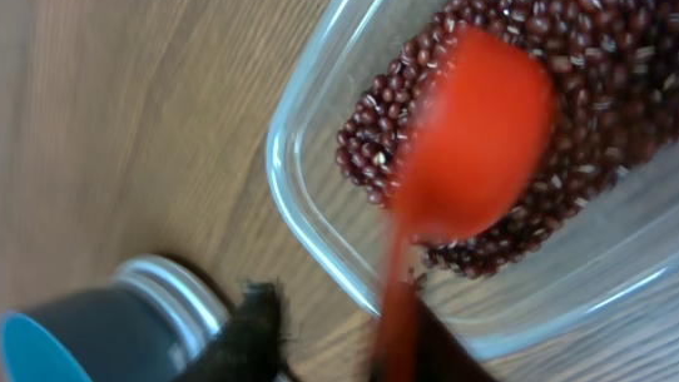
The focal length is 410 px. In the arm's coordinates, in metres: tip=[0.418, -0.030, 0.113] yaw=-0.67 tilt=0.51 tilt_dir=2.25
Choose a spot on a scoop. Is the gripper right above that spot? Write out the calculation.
Scoop: pixel (481, 128)
Where the gripper would land: (466, 159)
Error right in the image ≈ 0.015 m
Error up in the image ≈ 0.030 m
Image right, in the arm's axes = (cos(yaw), sin(yaw)) = (cos(-0.67), sin(-0.67)) = (0.784, -0.621)
Image up, in the arm's axes = (-sin(yaw), cos(yaw)) = (0.621, 0.784)
Move = error right · image right + error up · image up = 0.015 · (0.784, -0.621) + 0.030 · (0.621, 0.784) = (0.030, 0.014) m
Target = tip + move = (0.418, -0.030) + (0.030, 0.014) = (0.448, -0.016) m
Length of the move = √(0.030² + 0.014²) = 0.033 m
Lined up (within 0.02 m)? 0.033 ≥ 0.02, so no
